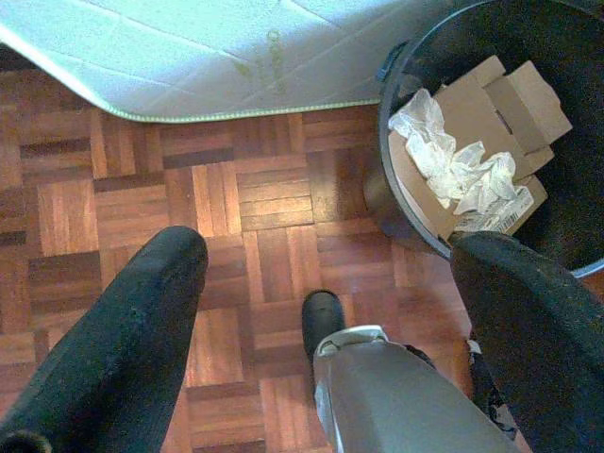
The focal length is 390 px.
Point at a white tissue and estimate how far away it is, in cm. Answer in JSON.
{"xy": [456, 175], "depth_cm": 50.0}
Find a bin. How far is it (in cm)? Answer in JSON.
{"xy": [559, 35], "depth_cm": 40.7}
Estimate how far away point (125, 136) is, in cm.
63.8
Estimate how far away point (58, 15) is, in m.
0.336
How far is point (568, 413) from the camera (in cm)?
6.3
